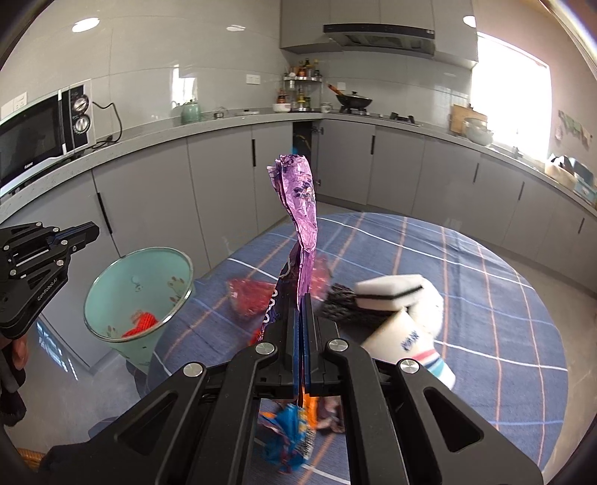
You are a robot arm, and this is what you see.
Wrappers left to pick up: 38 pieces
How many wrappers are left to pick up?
38 pieces
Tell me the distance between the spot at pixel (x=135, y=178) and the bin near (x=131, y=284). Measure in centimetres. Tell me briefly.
About 44.0cm.
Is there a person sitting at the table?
No
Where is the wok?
The wok is on the stove under the range hood.
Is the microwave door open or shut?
Shut
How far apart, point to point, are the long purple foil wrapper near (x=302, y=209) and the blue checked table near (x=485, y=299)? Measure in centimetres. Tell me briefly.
Estimated: 33.7cm.
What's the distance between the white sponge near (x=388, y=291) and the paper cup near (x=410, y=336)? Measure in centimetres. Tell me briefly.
About 5.4cm.
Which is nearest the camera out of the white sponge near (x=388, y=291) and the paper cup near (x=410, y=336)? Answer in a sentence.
That would be the paper cup.
